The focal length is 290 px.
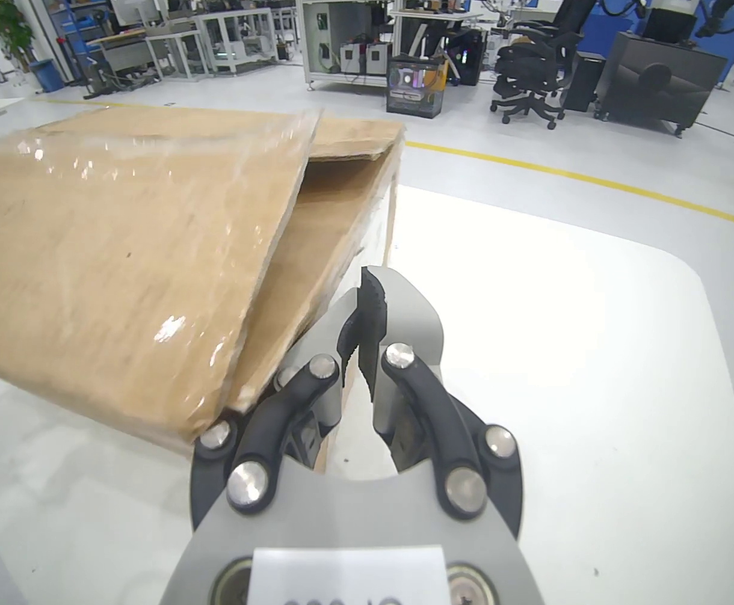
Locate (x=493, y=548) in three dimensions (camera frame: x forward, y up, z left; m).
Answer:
(0.050, -0.044, -0.022)

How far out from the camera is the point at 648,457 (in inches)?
8.10

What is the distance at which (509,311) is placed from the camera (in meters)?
0.300

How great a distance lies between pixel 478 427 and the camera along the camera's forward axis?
0.242 ft

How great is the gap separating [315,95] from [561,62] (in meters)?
2.305

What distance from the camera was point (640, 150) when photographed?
1920mm

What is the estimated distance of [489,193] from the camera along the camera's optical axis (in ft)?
5.304

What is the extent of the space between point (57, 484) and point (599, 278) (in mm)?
545

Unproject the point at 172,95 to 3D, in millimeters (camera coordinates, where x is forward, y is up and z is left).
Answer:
(3206, 2494, 2367)

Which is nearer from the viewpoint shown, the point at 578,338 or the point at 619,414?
the point at 619,414

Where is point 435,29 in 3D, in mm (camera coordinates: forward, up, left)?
(2286, 2363, -587)

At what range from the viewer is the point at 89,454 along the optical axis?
21.2cm

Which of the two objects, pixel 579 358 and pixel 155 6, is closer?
pixel 579 358

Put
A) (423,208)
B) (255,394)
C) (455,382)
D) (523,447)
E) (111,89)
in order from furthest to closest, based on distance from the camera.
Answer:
(111,89) > (423,208) > (455,382) > (523,447) > (255,394)

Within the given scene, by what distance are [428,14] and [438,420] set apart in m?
3.090

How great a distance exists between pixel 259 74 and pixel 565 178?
4203 mm

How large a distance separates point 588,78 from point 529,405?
10.947ft

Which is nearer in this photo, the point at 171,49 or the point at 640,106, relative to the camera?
the point at 640,106

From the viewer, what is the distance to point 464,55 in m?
2.807

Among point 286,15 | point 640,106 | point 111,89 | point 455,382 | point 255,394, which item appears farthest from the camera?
point 286,15

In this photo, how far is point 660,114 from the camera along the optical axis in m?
2.084

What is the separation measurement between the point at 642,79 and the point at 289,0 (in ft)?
15.810

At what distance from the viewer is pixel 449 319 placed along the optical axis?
0.976 ft
